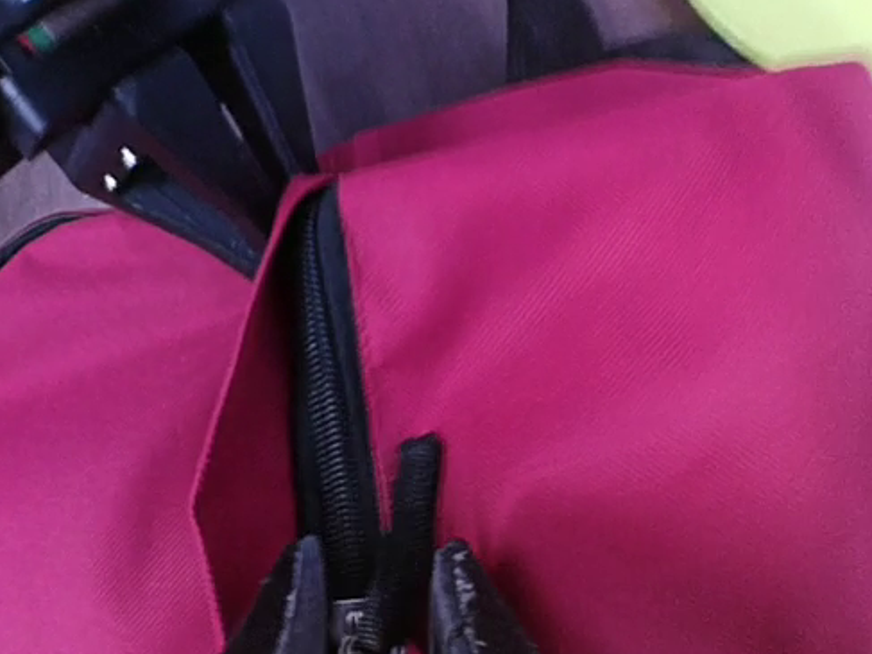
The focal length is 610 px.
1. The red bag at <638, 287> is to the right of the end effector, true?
yes
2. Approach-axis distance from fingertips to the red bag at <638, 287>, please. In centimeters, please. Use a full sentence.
For the fingertips to be even with the red bag at <638, 287>, the arm must advance 2.5 centimeters.
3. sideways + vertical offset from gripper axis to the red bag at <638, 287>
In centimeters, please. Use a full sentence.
To line the gripper up with the red bag at <638, 287> in its own frame, it should move 4.6 centimeters to the right and 3.9 centimeters up.
